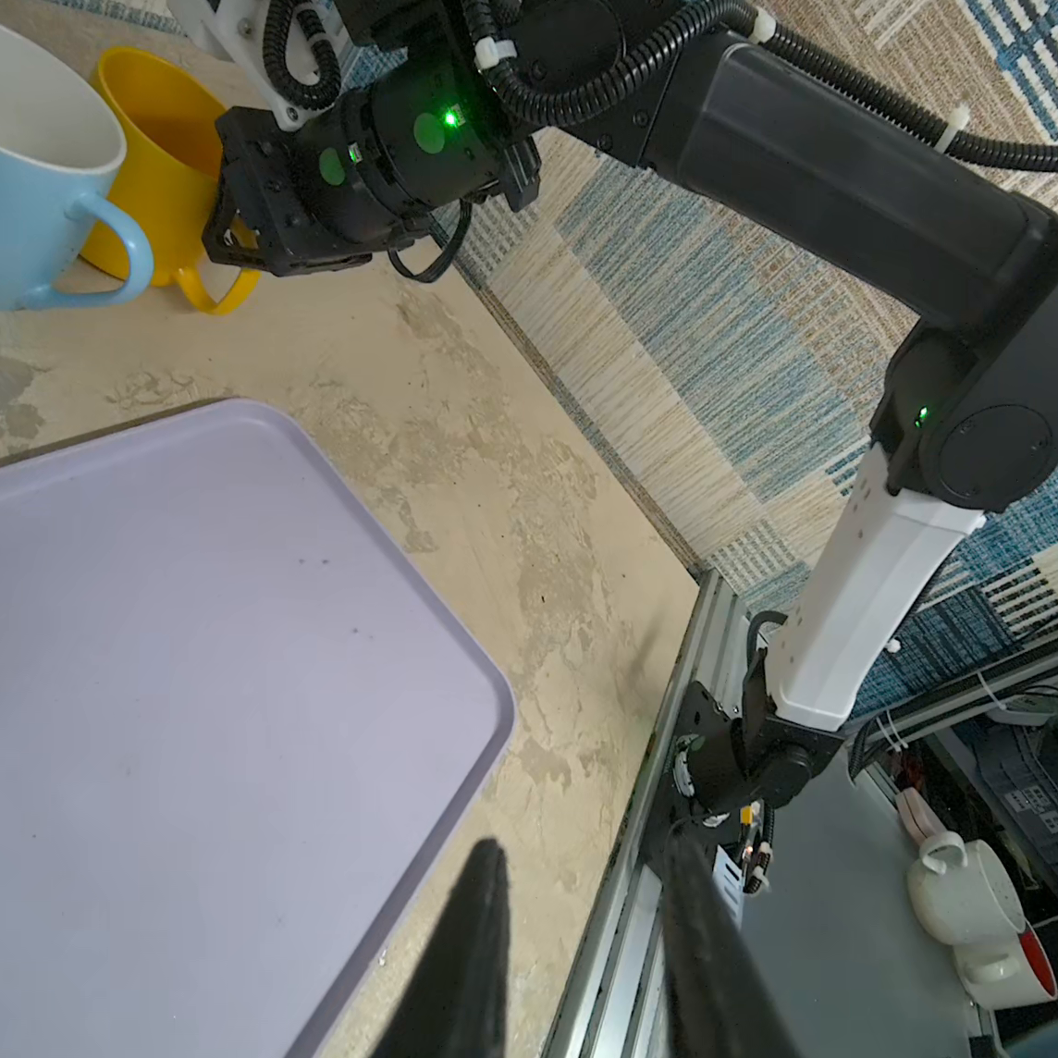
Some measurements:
Is the gripper opening of 90 millimeters wide enough to fit around the white mug at pixel (960, 887)?
Options: Yes | No
No
Given the white mug at pixel (960, 887), is the yellow mug at pixel (165, 189) left or right of it in the image?
Options: left | right
left
Which way does the yellow mug at pixel (165, 189) need to move relative to the camera to reach the white mug at pixel (960, 887), farther or closer?
Options: farther | closer
farther
